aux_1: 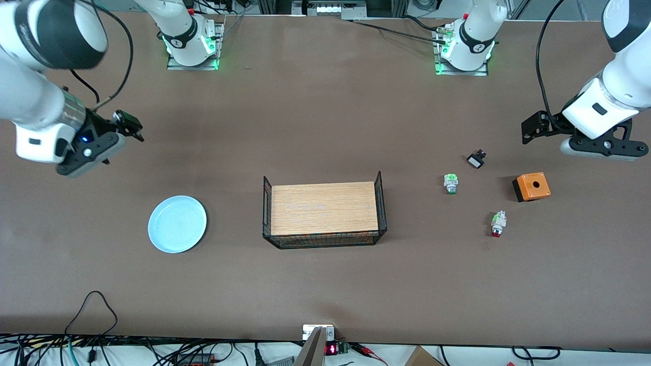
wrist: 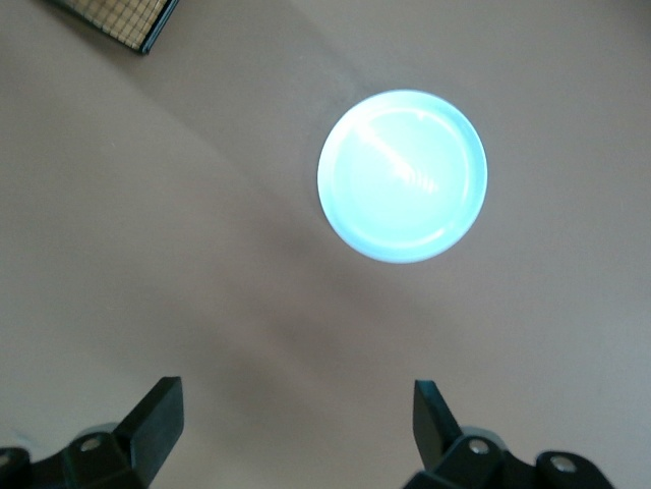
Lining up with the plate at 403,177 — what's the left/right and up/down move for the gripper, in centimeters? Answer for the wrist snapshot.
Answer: The move is 10.0cm right and 10.4cm up.
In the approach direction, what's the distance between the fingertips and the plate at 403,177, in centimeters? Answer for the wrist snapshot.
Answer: I'd say 30.1cm.
